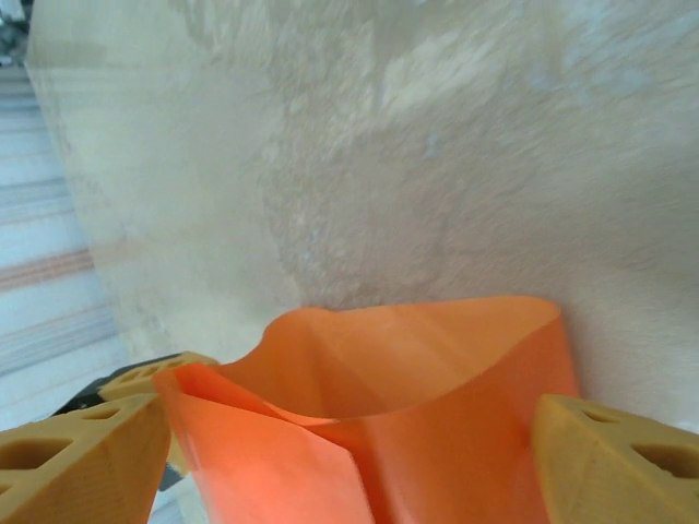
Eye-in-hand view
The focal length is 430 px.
**Depth to point (232, 55), please. Round it.**
Around 21 cm.

**what's the gap in depth from point (447, 216) to point (339, 194)
Round it.**
Looks like 4 cm.

**Length of the straight line joining point (288, 157) and point (447, 216)? Round it.**
Straight line: 9 cm.

**From the camera, how far is point (353, 308)? Round it.**
It's about 19 cm away.

